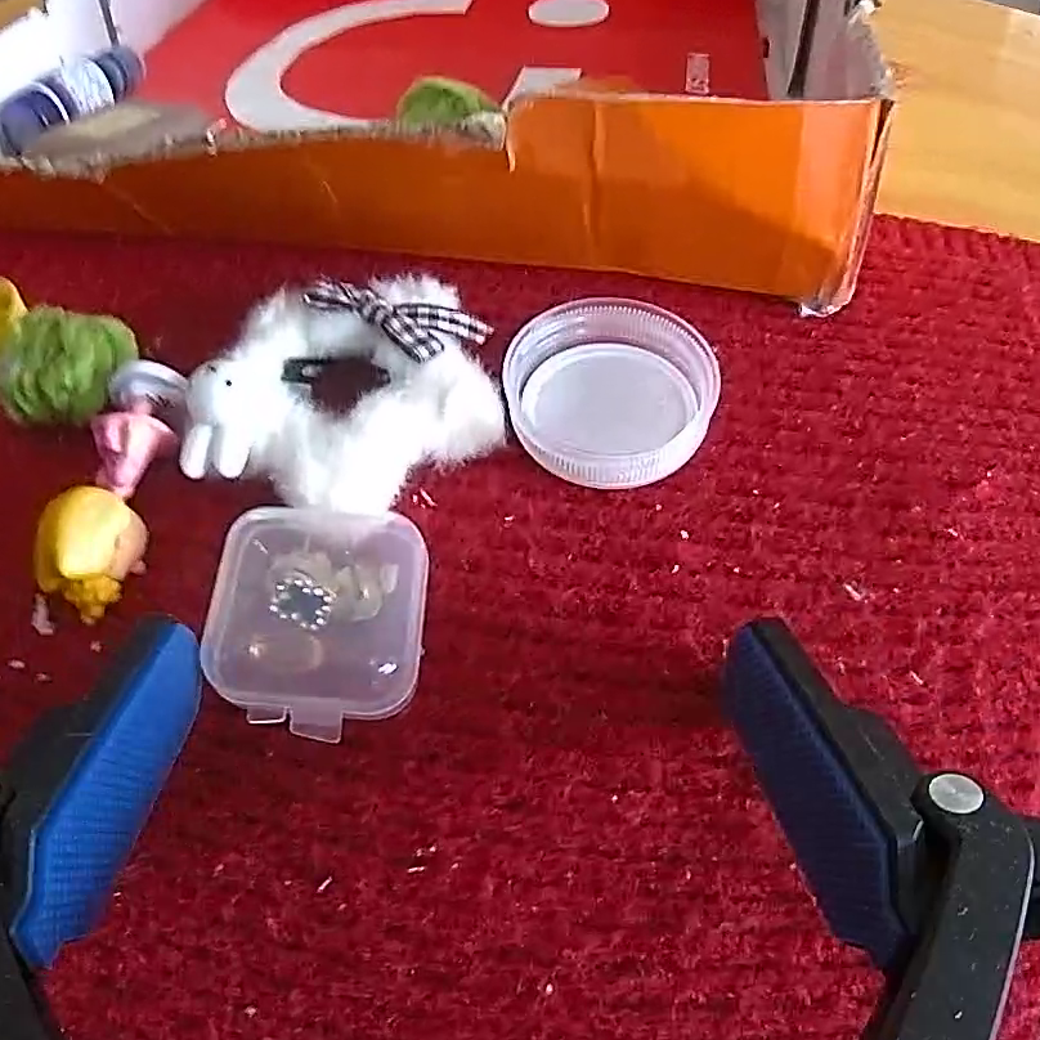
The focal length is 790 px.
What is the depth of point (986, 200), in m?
0.19
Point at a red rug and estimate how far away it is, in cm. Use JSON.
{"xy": [480, 980], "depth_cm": 8.5}
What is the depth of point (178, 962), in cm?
8.5
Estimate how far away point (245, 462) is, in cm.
14.0
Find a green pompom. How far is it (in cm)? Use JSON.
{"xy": [52, 370], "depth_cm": 14.0}
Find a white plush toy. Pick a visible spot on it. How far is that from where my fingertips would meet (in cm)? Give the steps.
Where the fingertips would meet: pixel (469, 650), depth ≈ 12.9 cm
White plush toy: pixel (438, 411), depth ≈ 14.3 cm
Ahead = object depth - fingertip depth = 14.3 - 12.9 = 1.4 cm
Right of the fingertips ≈ -0.6 cm
Down from the fingertips ≈ -4.0 cm
Straight-line distance = sqrt(ahead^2 + right^2 + down^2) = sqrt(1.4^2 + (-0.6)^2 + (-4.0)^2) = 4.3 cm
